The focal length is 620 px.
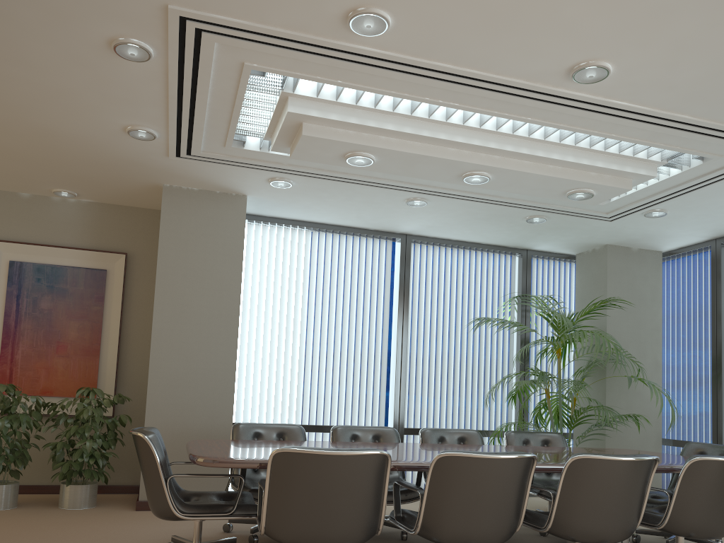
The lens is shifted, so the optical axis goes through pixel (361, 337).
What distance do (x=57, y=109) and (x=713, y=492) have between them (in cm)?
508

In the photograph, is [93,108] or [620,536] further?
[93,108]

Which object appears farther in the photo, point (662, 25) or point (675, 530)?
point (675, 530)

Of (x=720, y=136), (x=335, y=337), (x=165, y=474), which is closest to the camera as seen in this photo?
(x=165, y=474)

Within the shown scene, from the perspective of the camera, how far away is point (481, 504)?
3.40m

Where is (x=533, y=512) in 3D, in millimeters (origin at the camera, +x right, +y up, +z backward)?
(1111, -1134, -4039)

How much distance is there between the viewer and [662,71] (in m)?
3.54

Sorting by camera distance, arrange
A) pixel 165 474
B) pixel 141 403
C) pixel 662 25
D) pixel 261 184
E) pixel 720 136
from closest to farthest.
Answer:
pixel 662 25, pixel 165 474, pixel 720 136, pixel 261 184, pixel 141 403

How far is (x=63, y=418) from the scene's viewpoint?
5630 mm

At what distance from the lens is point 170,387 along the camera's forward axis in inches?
228

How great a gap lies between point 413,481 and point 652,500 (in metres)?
2.84

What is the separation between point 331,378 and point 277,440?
90.3 inches

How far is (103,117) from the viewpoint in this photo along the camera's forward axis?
14.8ft

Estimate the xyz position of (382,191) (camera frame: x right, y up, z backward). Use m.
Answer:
(0.19, 1.37, -5.84)

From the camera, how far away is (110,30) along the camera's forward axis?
11.1 ft

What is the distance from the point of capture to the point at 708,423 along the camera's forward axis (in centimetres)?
702

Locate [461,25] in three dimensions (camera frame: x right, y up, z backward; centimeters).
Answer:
(51, 160, -319)

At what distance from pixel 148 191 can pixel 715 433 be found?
6.46 metres

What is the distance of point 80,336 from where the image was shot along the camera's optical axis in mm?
6433

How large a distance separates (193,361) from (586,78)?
13.3 ft

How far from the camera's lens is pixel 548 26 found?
10.4 feet

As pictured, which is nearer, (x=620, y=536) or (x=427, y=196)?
(x=620, y=536)

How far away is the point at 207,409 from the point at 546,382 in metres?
3.36
